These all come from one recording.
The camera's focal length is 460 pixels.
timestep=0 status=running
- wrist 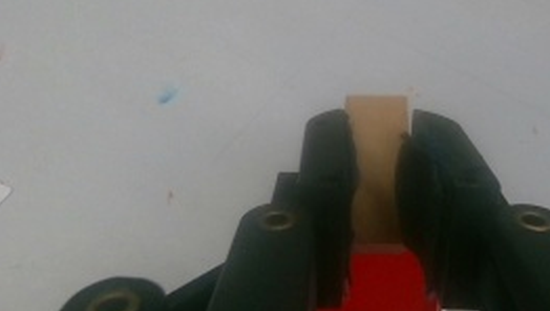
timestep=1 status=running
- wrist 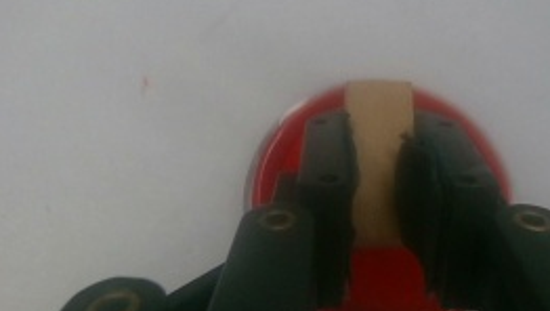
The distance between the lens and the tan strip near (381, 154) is 0.095 m.
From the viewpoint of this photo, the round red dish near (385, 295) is 0.118 m away.
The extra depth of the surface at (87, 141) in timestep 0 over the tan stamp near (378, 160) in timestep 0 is 0.142 m.
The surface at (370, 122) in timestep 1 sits 0.096 m from the camera.
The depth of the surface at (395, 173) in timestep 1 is 0.094 m.
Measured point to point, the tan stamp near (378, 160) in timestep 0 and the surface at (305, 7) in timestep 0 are 0.222 m apart.
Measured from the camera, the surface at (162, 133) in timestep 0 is 0.240 m away.
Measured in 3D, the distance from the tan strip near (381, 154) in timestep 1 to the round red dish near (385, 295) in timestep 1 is 0.044 m.
